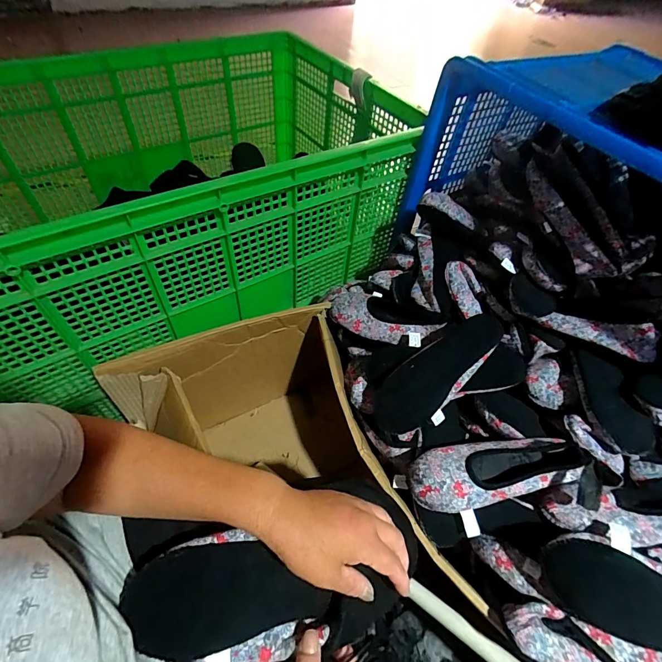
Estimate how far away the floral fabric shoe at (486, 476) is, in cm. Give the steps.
Opposite edges: (409, 487), (586, 457)
Actual size across the line of sight ≈ 25.8 cm
Size in pixels = √((586 − 409)² + (487 − 457)²) = 180 px
Focal length ≈ 370 px
Depth = focal length × actual size / size in pixels = 370 × 25.8 / 180 = 53.0 cm
